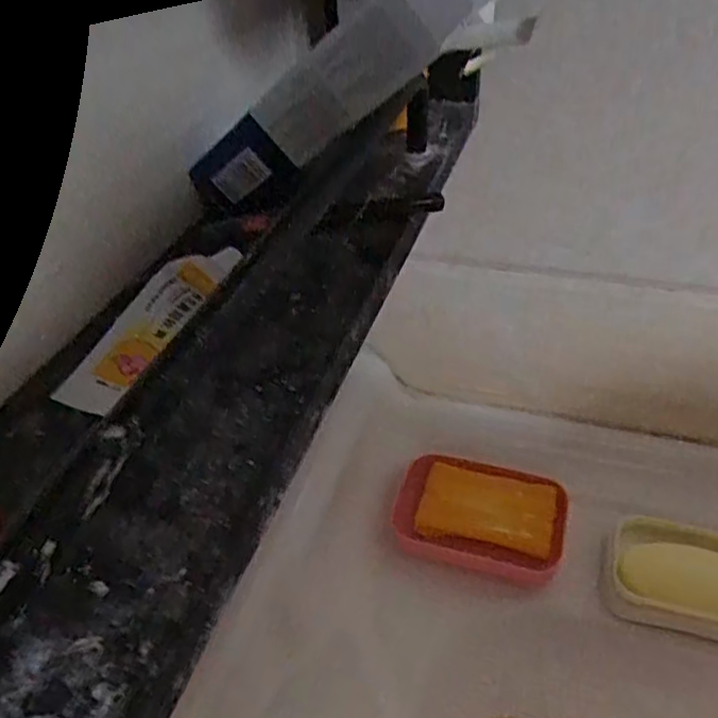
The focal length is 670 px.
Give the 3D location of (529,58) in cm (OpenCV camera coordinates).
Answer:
(9.7, -17.1, 38.1)

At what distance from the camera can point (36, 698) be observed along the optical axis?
143mm

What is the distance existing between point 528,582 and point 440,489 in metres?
0.10

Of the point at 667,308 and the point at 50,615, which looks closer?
the point at 50,615

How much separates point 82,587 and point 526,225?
1.303 feet

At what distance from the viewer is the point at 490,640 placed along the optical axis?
1.563ft

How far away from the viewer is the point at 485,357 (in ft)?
1.87

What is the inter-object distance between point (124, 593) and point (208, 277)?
0.404 ft

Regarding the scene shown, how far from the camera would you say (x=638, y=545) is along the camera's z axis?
0.49m

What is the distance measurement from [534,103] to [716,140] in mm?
110

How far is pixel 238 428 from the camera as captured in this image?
0.669 feet

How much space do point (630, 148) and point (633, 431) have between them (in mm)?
251

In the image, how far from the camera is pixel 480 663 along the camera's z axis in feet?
1.54

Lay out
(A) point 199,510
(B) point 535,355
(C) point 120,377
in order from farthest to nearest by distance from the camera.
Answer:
(B) point 535,355
(C) point 120,377
(A) point 199,510

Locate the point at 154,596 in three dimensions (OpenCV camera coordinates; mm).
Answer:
(-49, 57, 161)

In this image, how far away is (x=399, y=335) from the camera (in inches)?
23.00

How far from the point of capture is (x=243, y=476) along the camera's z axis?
0.19 meters

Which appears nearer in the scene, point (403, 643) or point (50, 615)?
point (50, 615)

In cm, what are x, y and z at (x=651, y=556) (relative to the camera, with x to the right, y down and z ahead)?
(21.4, 14.4, 48.8)

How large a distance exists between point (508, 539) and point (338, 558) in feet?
0.44

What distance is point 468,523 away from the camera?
0.53m

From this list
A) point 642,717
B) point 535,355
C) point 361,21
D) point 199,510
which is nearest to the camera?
point 199,510

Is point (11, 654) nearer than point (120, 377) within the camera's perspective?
Yes
